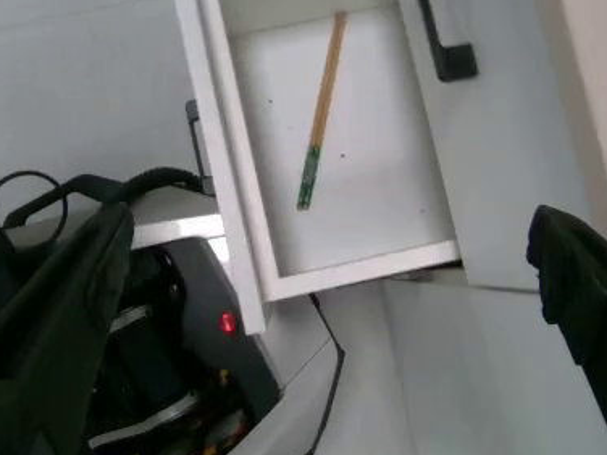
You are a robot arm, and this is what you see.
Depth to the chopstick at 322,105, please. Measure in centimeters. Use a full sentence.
The chopstick at 322,105 lies at roughly 59.5 cm from the camera.
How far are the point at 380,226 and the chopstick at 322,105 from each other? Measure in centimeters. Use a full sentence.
From the point at 380,226 to the chopstick at 322,105 it is 15.2 cm.
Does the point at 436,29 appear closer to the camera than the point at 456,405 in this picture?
yes
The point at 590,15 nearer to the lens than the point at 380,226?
yes
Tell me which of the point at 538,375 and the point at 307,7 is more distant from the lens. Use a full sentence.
Of the point at 538,375 and the point at 307,7, the camera is farther from the point at 307,7.
